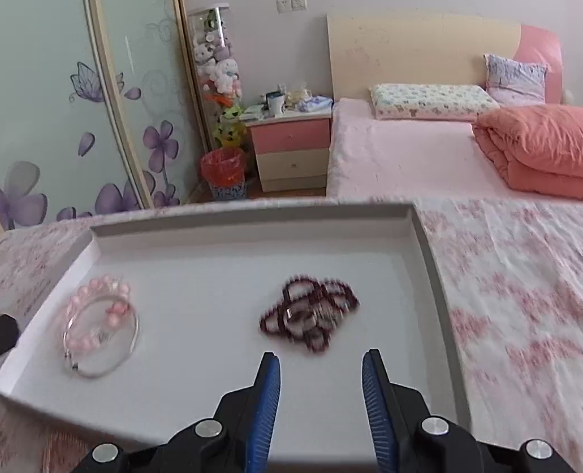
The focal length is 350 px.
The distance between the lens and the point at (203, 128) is seven feet.
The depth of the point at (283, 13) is six feet.
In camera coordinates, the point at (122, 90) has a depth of five feet.
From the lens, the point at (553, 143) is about three feet away.
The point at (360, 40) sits six feet from the camera.
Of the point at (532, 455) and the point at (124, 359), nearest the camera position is the point at (532, 455).
